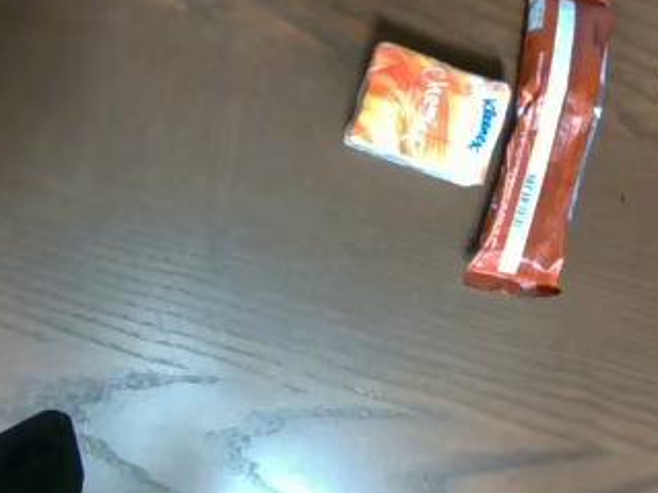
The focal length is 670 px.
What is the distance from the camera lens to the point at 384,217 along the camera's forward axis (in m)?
0.363

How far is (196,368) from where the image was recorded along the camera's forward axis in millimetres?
367

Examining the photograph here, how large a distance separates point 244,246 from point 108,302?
0.248 ft

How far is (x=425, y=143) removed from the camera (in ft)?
1.085

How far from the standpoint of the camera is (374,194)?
36.1cm

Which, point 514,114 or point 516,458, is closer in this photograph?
point 514,114

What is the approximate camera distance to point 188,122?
0.354 meters

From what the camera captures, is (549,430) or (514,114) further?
(549,430)

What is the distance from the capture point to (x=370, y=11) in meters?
0.351

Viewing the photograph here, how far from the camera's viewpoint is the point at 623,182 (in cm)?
36.6

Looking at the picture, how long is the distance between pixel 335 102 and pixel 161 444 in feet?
0.670

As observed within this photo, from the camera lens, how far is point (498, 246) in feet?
1.124

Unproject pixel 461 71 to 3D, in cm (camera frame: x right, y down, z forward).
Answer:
(6.7, -8.8, 32.8)

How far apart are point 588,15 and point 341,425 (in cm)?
25.7

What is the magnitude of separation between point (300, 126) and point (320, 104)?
0.053 ft

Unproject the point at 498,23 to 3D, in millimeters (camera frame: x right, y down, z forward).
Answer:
(93, -122, 354)

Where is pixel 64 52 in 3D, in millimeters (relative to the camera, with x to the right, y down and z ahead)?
(-133, -98, 348)

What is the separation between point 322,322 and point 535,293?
11.5 cm

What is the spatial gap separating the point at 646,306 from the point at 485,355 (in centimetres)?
9.9

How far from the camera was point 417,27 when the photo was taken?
1.157 ft
